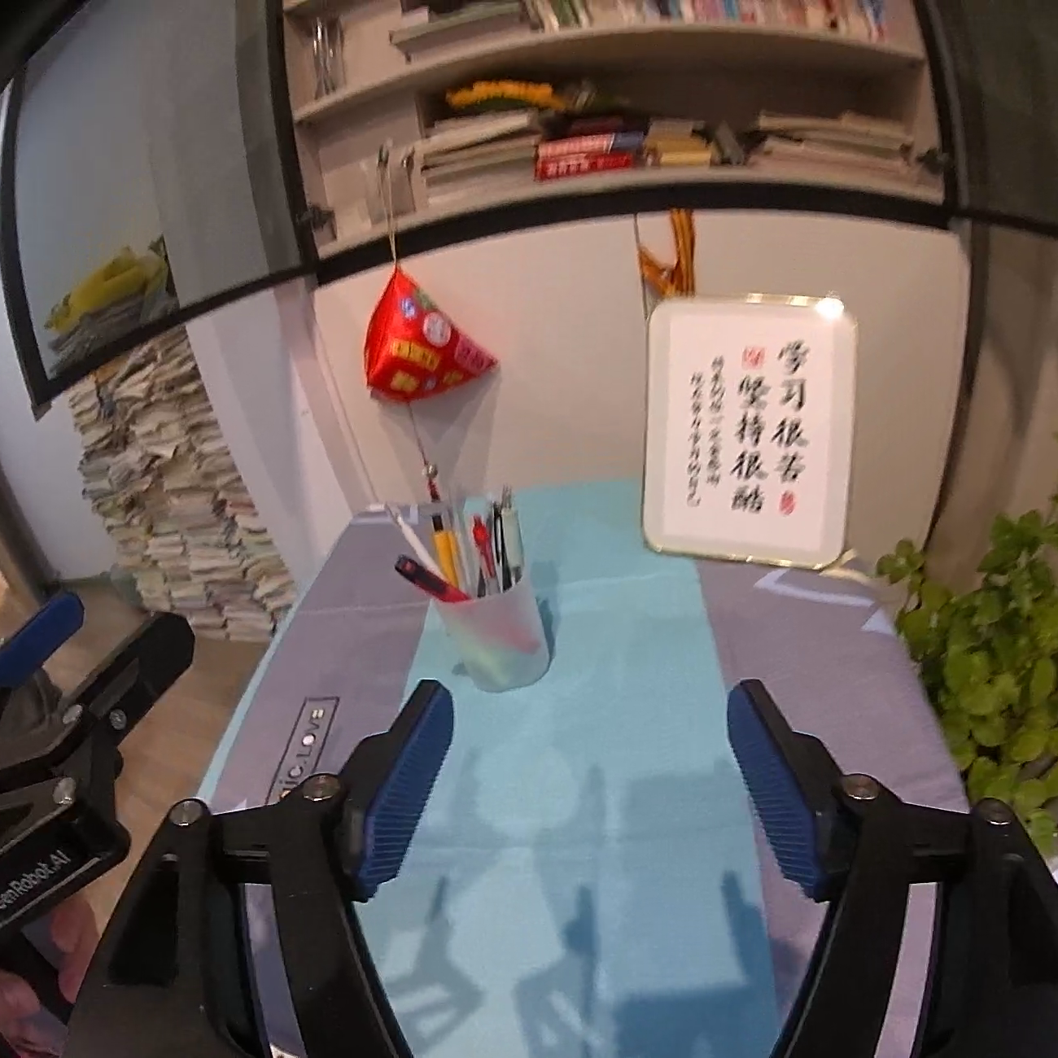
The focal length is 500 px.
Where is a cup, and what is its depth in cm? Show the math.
Location: (499, 637)
Endpoints: (458, 651), (542, 624)
Size in the image = √((542 − 458)² + (651 − 624)²) = 88 px
True size ≈ 6.4 cm
Distance = focal length × true size ÷ size in the image = 500 × 6.4 ÷ 88 = 36.4 cm
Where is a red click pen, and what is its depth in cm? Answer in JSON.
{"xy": [408, 567], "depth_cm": 30.9}
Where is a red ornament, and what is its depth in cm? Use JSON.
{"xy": [417, 354], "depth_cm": 58.8}
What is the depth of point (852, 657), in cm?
34.6
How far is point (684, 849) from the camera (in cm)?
25.6
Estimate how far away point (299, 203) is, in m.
0.541
